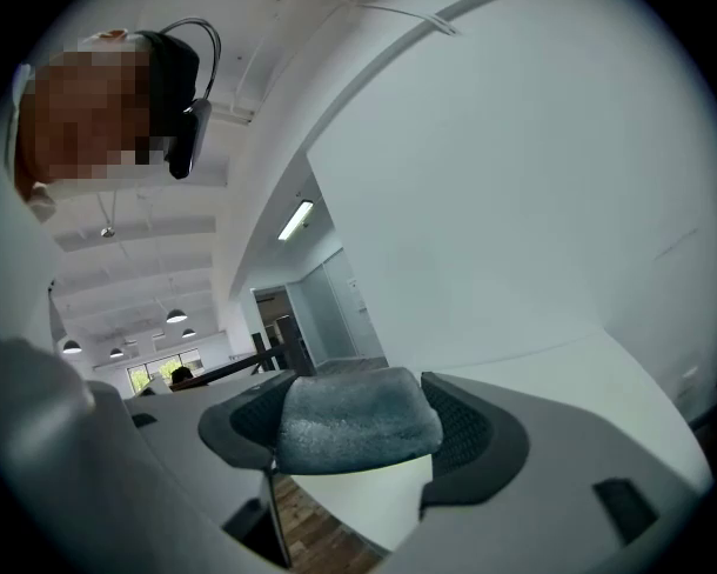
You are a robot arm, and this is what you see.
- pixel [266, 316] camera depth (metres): 4.68
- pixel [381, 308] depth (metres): 0.83
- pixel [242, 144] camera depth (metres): 1.58
